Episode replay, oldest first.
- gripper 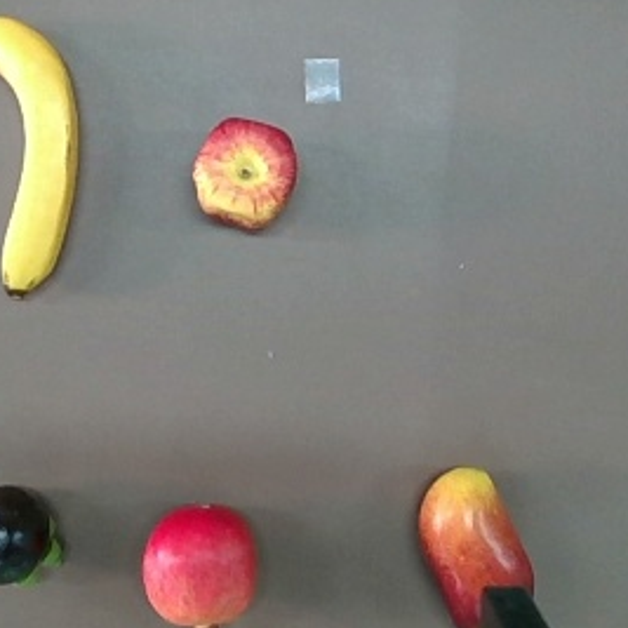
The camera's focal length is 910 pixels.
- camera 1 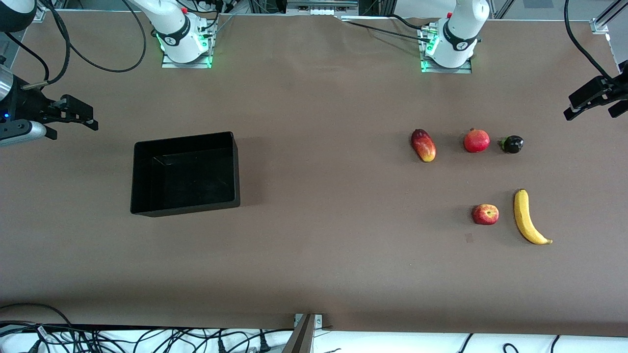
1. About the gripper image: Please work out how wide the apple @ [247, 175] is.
2.5 inches
